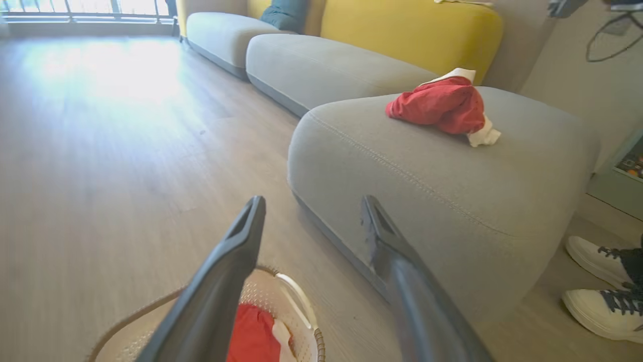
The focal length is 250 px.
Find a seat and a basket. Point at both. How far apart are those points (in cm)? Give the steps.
Seat: pixel (427, 191), depth ≈ 40.1 cm
Basket: pixel (296, 296), depth ≈ 40.8 cm
Difference in the image plane ≈ 27.7 cm
Depth difference = 40.8 - 40.1 = 0.7 cm
Total distance = √(difference in the image plane² + depth difference²) = √(27.7² + 0.7²) = 27.7 cm
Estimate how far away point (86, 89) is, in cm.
135.1
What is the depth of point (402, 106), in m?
0.523
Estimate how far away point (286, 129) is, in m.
1.272
